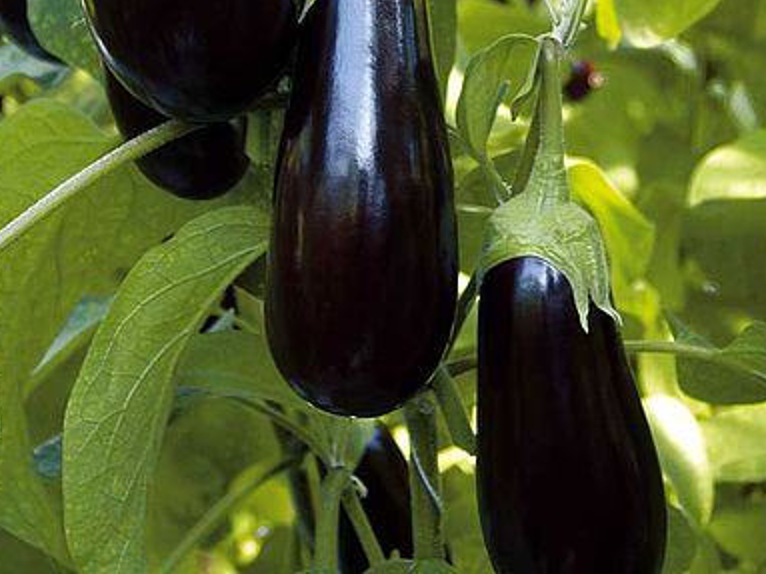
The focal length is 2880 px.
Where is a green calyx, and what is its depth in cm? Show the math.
Location: (553, 209)
Edges: (545, 39), (583, 329)
Size in the image = √((583 − 545)² + (329 − 39)²) = 292 px
Real size ≈ 10.7 cm
Distance = focal length × real size / size in the image = 2880 × 10.7 / 292 = 105.5 cm
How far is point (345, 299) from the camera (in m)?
1.003
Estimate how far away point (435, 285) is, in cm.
101.8
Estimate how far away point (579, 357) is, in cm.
103.3
